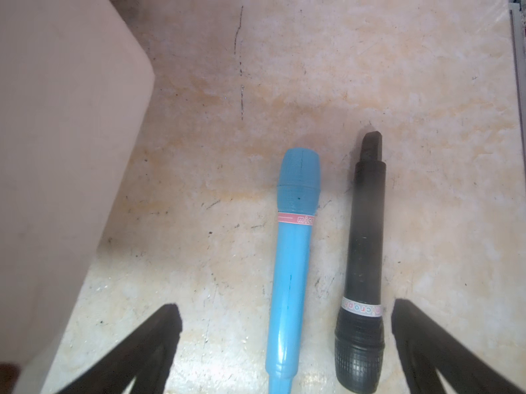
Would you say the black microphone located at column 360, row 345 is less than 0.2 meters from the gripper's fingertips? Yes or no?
Yes
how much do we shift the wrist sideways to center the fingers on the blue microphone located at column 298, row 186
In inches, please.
Right: 0.5 inches
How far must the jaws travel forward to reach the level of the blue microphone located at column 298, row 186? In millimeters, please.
~133 millimeters
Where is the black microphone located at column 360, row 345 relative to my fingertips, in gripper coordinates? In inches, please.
Right: 2.6 inches / down: 4.3 inches / forward: 2.3 inches
